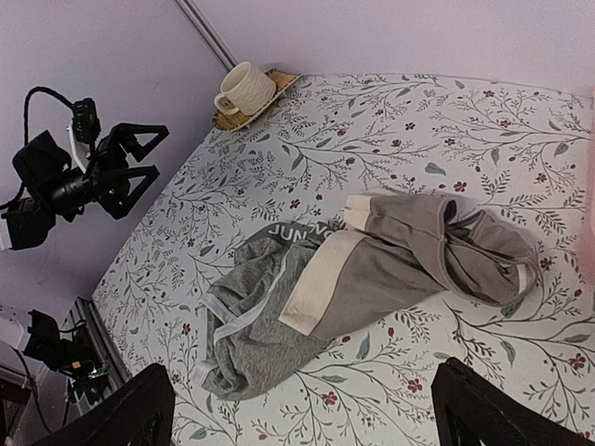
How far ahead along the tool axis is the grey cloth located at (253,352) from the TCP? I need it in mm.

approximately 174 millimeters

For the next grasp on the grey cloth located at (253,352), shift left or shift right?

left

